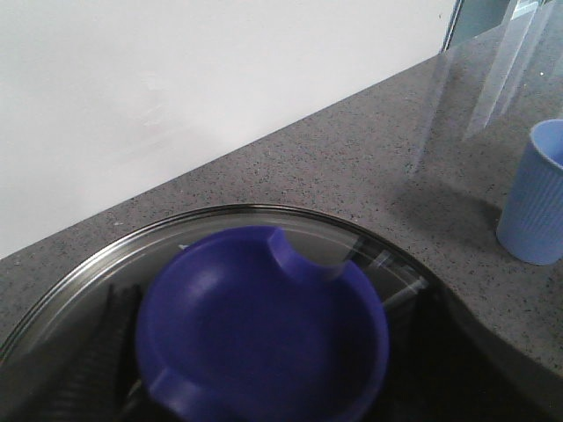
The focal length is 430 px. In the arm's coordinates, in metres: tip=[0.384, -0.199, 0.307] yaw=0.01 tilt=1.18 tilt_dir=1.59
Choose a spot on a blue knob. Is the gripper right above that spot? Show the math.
Blue knob: at (264, 325)
Going straight down, the gripper lands at: (280, 317)
Error right in the picture ≈ -0.004 m
Error up in the picture ≈ -0.003 m
Picture right, in the arm's axes = (cos(yaw), sin(yaw)) = (cos(0.01), sin(0.01)) = (1.000, 0.010)
Picture up, in the arm's axes = (-sin(yaw), cos(yaw)) = (-0.010, 1.000)
Move = error right · picture right + error up · picture up = -0.004 · (1.000, 0.010) + (-0.003) · (-0.010, 1.000) = (-0.004, -0.003) m
Target = tip + move = (0.384, -0.199) + (-0.004, -0.003) = (0.380, -0.202) m
Length of the move = √((-0.004)² + (-0.003)²) = 0.005 m
Lined up (within 0.02 m)? 0.005 < 0.02, so yes
